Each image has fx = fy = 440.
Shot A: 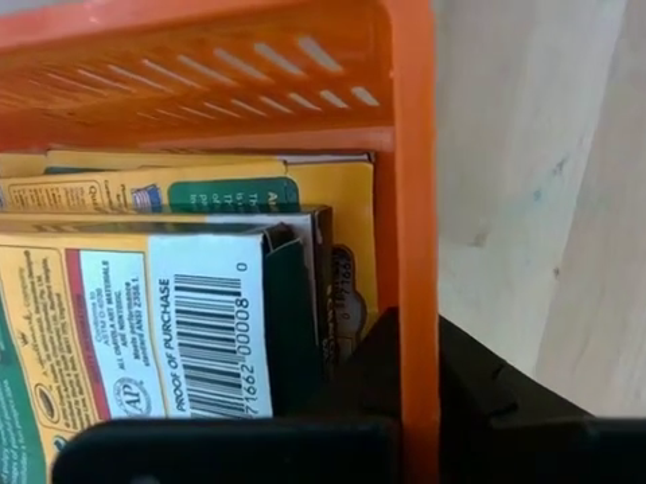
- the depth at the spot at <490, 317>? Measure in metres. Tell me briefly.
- Estimated at 0.276 m.
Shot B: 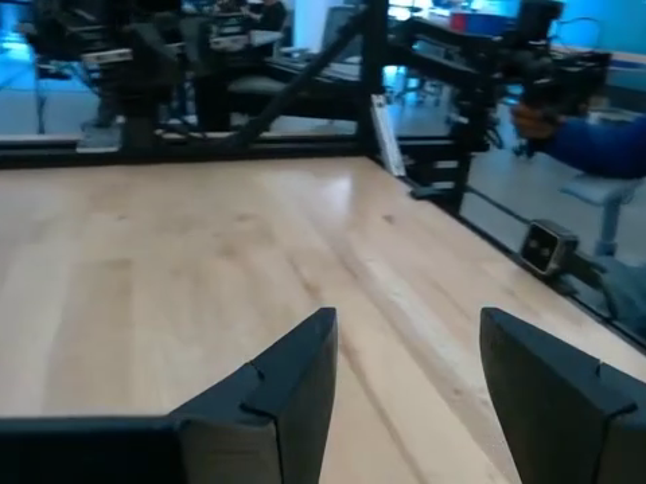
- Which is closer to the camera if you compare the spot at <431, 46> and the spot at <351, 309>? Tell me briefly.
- The spot at <351, 309>, by the look of it.
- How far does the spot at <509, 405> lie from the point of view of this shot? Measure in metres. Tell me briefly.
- Maybe 0.085 m.
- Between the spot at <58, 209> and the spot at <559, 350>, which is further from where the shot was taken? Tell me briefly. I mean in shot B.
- The spot at <58, 209>, I'd say.
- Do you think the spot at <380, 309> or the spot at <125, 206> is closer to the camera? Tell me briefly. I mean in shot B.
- The spot at <380, 309>, by the look of it.
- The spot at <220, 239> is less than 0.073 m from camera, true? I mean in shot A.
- no
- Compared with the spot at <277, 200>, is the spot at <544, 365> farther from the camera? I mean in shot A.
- yes
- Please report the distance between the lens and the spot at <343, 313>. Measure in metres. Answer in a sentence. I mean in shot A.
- It's 0.136 m away.
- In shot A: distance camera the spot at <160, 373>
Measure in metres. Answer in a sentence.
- That's 0.108 m.
